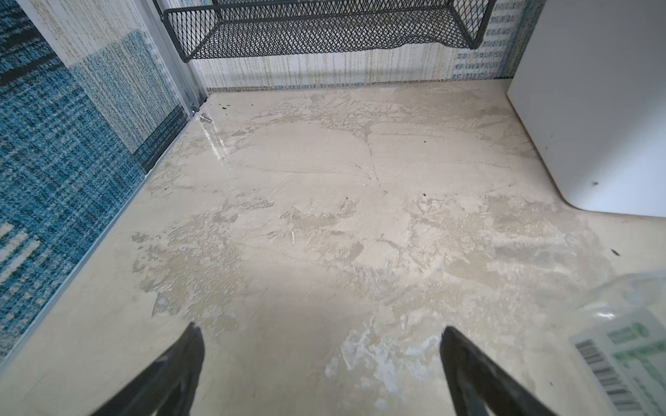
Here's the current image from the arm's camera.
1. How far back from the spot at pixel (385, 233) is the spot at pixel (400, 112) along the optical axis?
About 4.5 inches.
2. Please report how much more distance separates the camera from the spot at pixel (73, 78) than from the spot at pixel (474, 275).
About 2.4 inches.
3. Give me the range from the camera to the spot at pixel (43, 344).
About 6.5 inches.
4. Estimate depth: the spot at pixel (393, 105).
About 13.1 inches.
